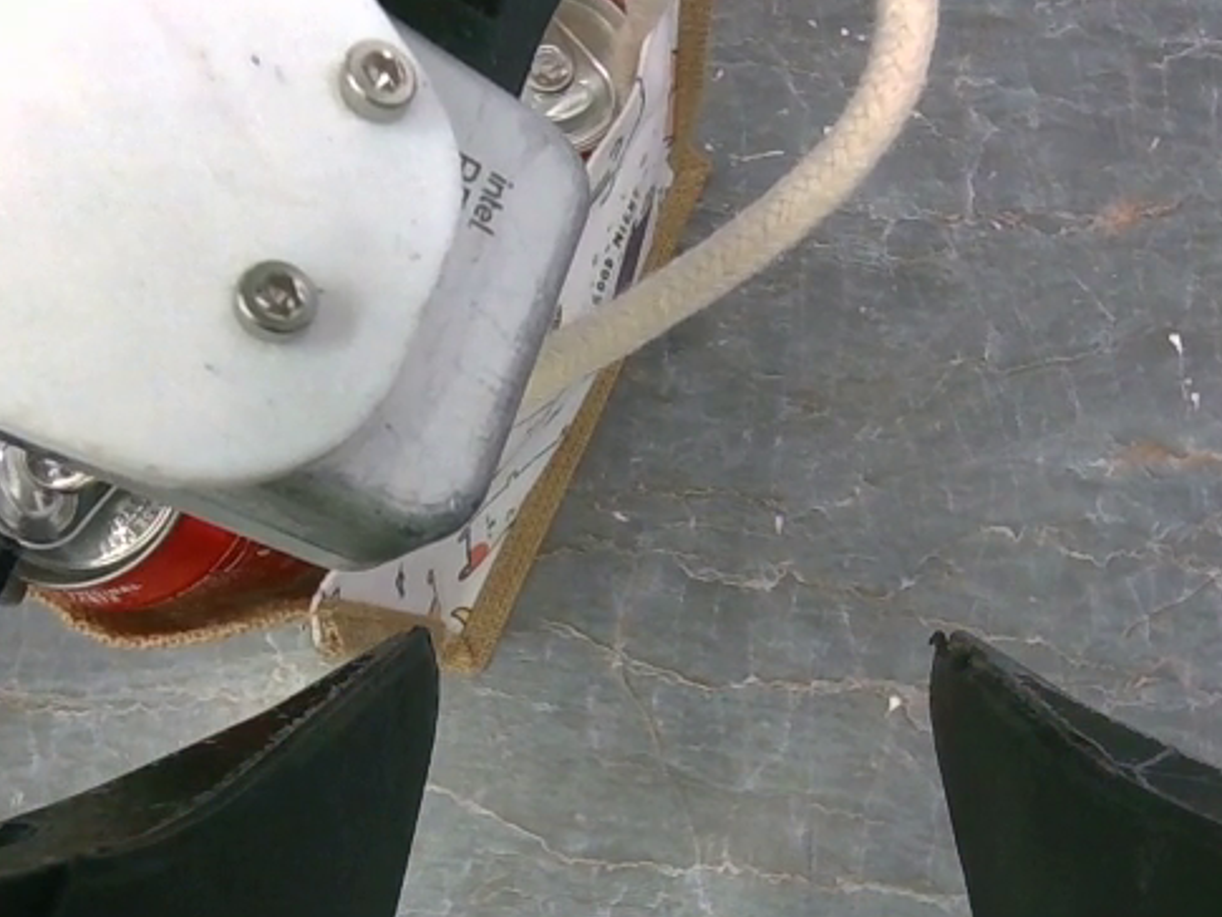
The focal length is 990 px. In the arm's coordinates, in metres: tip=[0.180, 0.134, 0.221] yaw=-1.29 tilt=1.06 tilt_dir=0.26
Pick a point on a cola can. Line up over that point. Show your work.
Cola can: pixel (102, 545)
Going straight down, the gripper lands at: (663, 703)
Offset right in the image ≈ -0.128 m
Offset up in the image ≈ 0.031 m
Image right, in the arm's axes = (cos(yaw), sin(yaw)) = (cos(-1.29), sin(-1.29)) = (0.277, -0.961)
Image up, in the arm's axes = (-sin(yaw), cos(yaw)) = (0.961, 0.277)
Move = offset right * image right + offset up * image up = -0.128 * (0.277, -0.961) + 0.031 * (0.961, 0.277) = (-0.006, 0.132) m
Goal = tip + move = (0.180, 0.134) + (-0.006, 0.132) = (0.174, 0.266) m
Distance to move = sqrt((-0.006)^2 + 0.132^2) = 0.132 m
Already lined up (within 0.02 m)? 0.132 >= 0.02, so no
